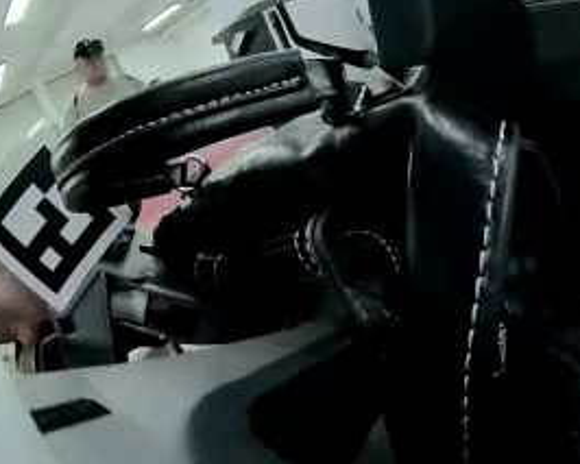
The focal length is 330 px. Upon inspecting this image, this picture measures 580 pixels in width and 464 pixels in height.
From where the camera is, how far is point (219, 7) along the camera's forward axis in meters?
1.826

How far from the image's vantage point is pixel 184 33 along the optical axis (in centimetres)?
493.4

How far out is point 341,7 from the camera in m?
1.308

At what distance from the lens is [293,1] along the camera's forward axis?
1.278 m

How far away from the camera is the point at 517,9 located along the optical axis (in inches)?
6.76

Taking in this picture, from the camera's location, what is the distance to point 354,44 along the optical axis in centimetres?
138.0

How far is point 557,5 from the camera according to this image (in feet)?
0.469
